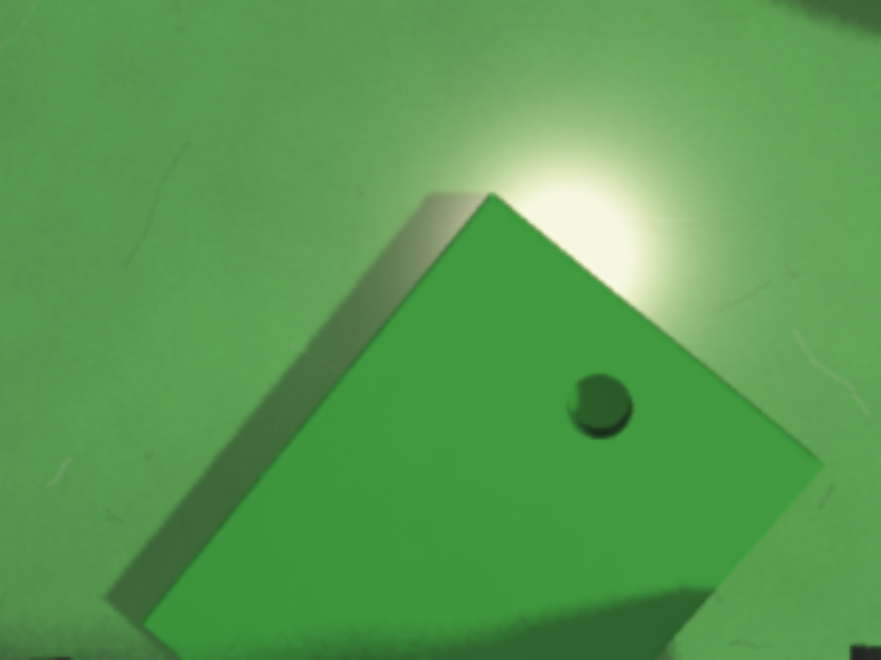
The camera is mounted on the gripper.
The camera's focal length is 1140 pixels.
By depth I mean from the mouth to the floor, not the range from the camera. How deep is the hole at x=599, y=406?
~0.3 inches

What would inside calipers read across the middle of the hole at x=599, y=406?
~0.3 inches

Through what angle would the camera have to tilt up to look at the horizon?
~81 deg

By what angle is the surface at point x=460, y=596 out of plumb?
~90 deg

